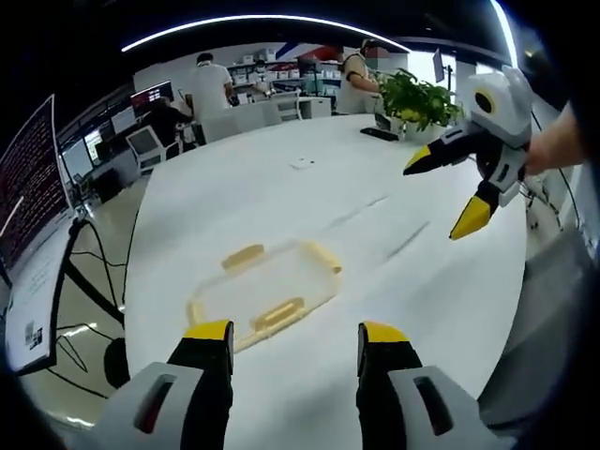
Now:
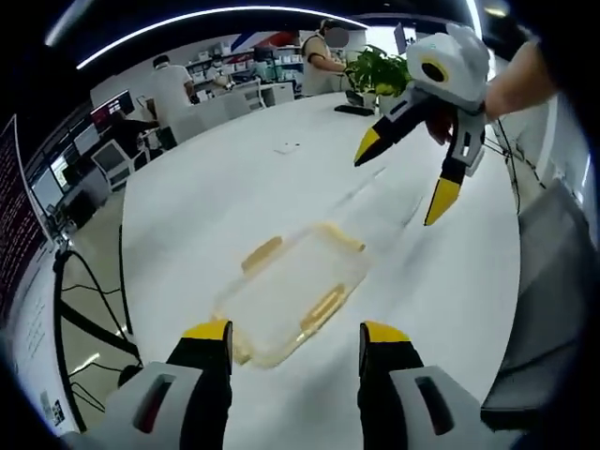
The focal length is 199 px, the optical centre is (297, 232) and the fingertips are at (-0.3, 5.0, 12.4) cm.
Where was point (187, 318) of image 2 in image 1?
[171, 300]
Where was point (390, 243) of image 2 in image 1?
[369, 270]
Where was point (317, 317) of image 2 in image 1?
[270, 322]
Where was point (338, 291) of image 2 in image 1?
[296, 303]
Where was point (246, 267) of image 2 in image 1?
[227, 266]
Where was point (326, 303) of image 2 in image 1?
[281, 311]
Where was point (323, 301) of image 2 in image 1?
[279, 308]
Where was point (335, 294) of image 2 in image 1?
[291, 305]
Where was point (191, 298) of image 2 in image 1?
[179, 284]
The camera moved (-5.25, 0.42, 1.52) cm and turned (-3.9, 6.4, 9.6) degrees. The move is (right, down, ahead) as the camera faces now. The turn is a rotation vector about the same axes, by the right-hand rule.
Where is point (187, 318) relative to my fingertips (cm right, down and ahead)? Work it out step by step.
Match in image 1: (171, 300)
Lens distortion: too large to triangulate
Depth by eye ≈ 20.6 cm
Right of the camera ≈ -13.8 cm
Down from the camera ≈ 10.8 cm
From the fingertips = (right, down, depth) - fingertips = (-13.8, 10.8, 20.6) - (-0.3, 5.0, 12.4) = (-13.5, 5.8, 8.2) cm
If I closed now, would that point be between the fingertips? no
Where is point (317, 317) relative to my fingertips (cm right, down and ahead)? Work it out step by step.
Match in image 1: (270, 322)
Lens distortion: small
Corrected for the turn = (270, 322) rotated by (3.9, -6.4, -9.6) degrees = (262, 313)
Shift in x = 262 - 317 = -55 px
Pixels from centre = 262 - 297 = -35 px
Depth = (focal length * move right - pixels from centre * move ahead) / shift = (199 * (-5.25) - (-35) * 1.52) / (-55) = (-1044.75 - (-53.2)) / (-55) = -991.55 / (-55) = 18.0 cm
Right of the camera ≈ 1.9 cm
Down from the camera ≈ 8.2 cm
From the fingertips = (right, down, depth) - fingertips = (1.9, 8.2, 18.0) - (-0.3, 5.0, 12.4) = (2.2, 3.2, 5.6) cm
If I closed now, would that point be between the fingertips? no
